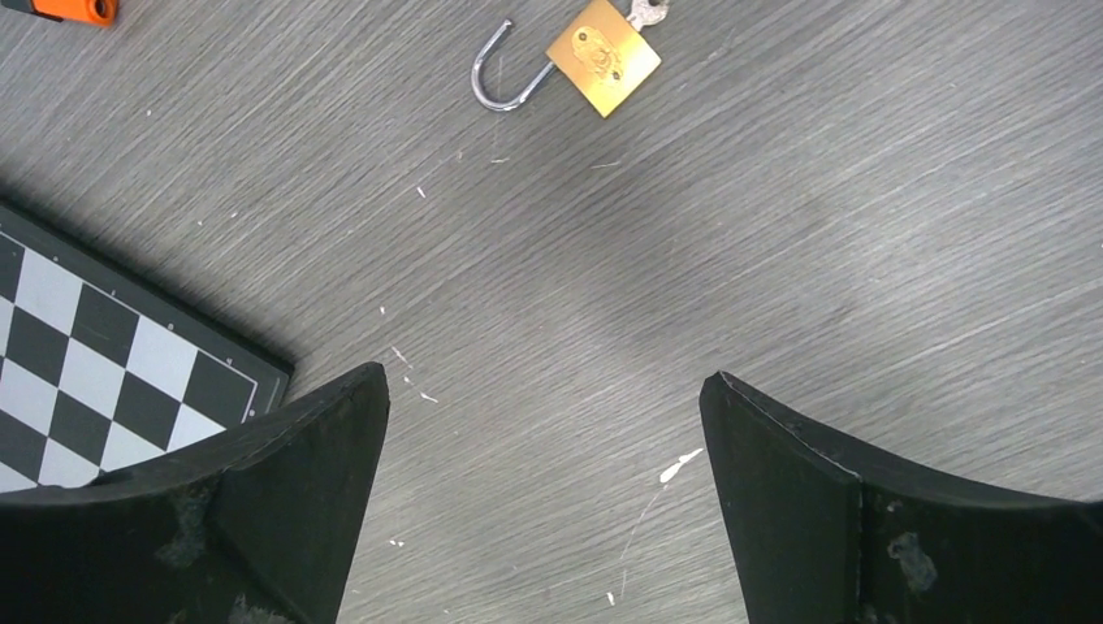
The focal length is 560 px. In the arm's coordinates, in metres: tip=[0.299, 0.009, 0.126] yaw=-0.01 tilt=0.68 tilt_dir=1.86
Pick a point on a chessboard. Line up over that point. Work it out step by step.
Chessboard: at (128, 377)
Spot straight below the gripper: (605, 293)
Error right in the image ≈ -0.253 m
Error up in the image ≈ -0.054 m
Image right, in the arm's axes = (cos(yaw), sin(yaw)) = (cos(-0.01), sin(-0.01)) = (1.000, -0.010)
Image up, in the arm's axes = (-sin(yaw), cos(yaw)) = (0.010, 1.000)
Move = error right × image right + error up × image up = -0.253 × (1.000, -0.010) + (-0.054) × (0.010, 1.000) = (-0.254, -0.051) m
Target = tip + move = (0.299, 0.009) + (-0.254, -0.051) = (0.045, -0.042) m
Length of the move = √((-0.254)² + (-0.051)²) = 0.259 m
Lined up before the move (within 0.02 m)? 0.259 ≥ 0.02, so no
